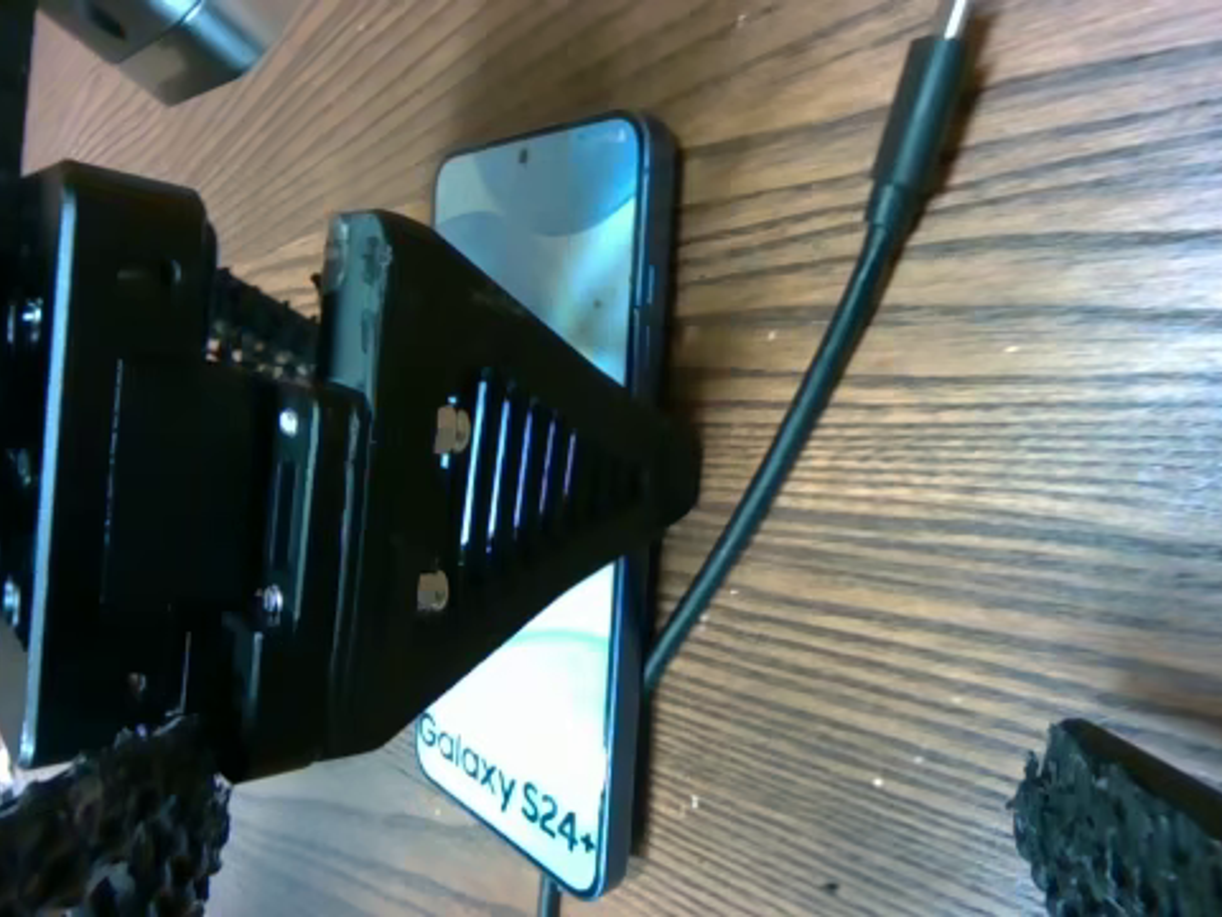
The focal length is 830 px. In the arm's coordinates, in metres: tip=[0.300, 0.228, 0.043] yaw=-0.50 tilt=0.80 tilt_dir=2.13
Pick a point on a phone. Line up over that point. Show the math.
Phone: pixel (556, 202)
Where the gripper would land: (865, 653)
Offset right in the picture: about -0.065 m
Offset up in the picture: about 0.081 m
Picture right, in the arm's axes = (cos(yaw), sin(yaw)) = (cos(-0.50), sin(-0.50)) = (0.878, -0.479)
Picture up, in the arm's axes = (-sin(yaw), cos(yaw)) = (0.479, 0.878)
Move = offset right * picture right + offset up * picture up = -0.065 * (0.878, -0.479) + 0.081 * (0.479, 0.878) = (-0.018, 0.102) m
New position = tip + move = (0.300, 0.228) + (-0.018, 0.102) = (0.282, 0.330) m
Distance to move = sqrt((-0.018)^2 + 0.102^2) = 0.104 m
Lined up already (within 0.02 m)? 0.104 >= 0.02, so no
